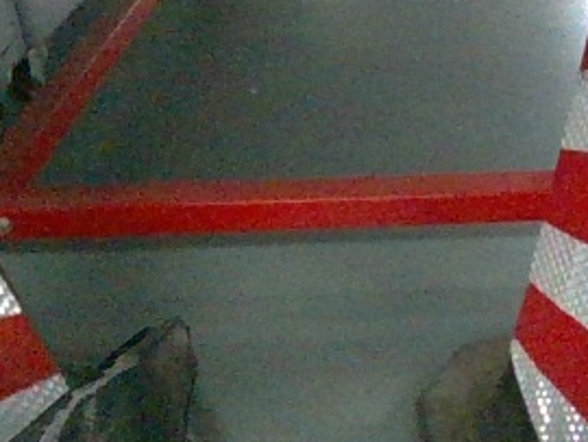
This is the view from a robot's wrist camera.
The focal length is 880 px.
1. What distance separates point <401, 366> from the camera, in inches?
The depth is 34.7 in.
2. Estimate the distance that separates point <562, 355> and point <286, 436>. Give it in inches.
The distance is about 12.0 in.
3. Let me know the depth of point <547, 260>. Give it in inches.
The camera is 25.5 in from point <547, 260>.
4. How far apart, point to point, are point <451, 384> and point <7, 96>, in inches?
34.4 in
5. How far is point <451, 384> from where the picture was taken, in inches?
Depth: 32.5 in.
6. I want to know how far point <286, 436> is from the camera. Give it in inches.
Roughly 32.7 in.
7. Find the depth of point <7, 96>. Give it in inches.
It's roughly 55.2 in from the lens.
